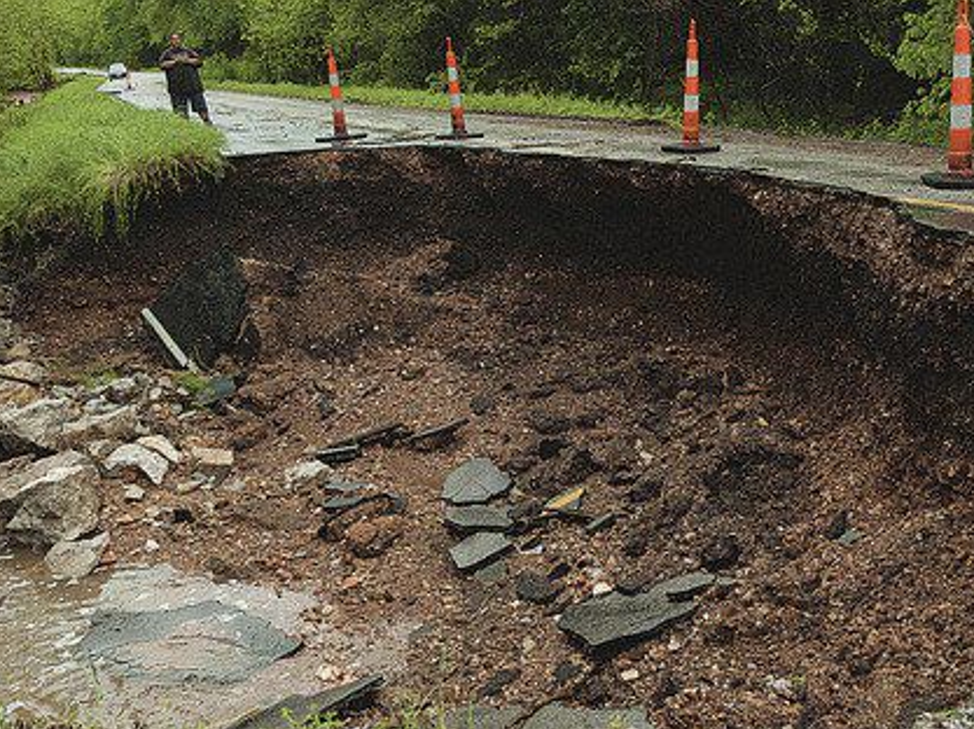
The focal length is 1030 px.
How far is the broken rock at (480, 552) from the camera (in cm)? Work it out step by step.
Edges: (452, 565), (506, 535)
Real size ≈ 35.2 cm
Size in the image = sqrt((506 - 452)^2 + (565 - 535)^2) = 62 px
Distance from the camera = focal length * real size / size in the image = 1030 * 35.2 / 62 = 584.8 cm
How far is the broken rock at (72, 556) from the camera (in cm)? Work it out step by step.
Edges: (44, 562), (106, 550)
Real size ≈ 38.7 cm
Size in the image = sqrt((106 - 44)^2 + (562 - 550)^2) = 63 px
Distance from the camera = focal length * real size / size in the image = 1030 * 38.7 / 63 = 632.7 cm
